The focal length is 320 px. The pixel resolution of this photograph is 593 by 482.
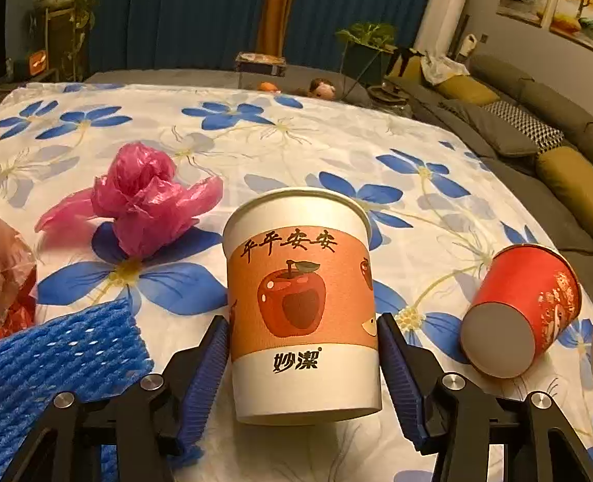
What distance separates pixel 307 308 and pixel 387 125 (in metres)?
0.401

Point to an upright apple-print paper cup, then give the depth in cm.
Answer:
(302, 308), 9.7 cm

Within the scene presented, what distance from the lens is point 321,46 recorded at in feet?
8.796

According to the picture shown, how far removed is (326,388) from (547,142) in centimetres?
200.8

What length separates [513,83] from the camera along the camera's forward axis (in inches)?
68.29

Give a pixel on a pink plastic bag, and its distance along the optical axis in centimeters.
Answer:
(146, 199), 14.8 centimeters

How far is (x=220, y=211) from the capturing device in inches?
8.41

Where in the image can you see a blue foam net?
(12, 381)

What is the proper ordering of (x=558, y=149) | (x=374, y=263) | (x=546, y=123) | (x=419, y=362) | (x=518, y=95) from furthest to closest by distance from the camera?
(x=518, y=95), (x=546, y=123), (x=558, y=149), (x=374, y=263), (x=419, y=362)

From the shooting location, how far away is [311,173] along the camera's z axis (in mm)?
275

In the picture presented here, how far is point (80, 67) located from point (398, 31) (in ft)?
9.476

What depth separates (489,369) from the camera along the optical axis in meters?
0.148

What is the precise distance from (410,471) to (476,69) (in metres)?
2.933

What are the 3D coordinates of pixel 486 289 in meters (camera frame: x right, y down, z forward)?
(0.110, 0.028, 0.158)

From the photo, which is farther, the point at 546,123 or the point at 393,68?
the point at 393,68

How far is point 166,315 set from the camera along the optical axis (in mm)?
147

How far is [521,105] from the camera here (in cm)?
171.0

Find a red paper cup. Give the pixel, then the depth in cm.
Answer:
(522, 311), 12.7 cm

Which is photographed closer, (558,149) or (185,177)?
(185,177)

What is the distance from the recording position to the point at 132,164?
0.480ft

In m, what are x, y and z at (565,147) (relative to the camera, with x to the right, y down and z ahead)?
(1.546, -0.549, 1.268)
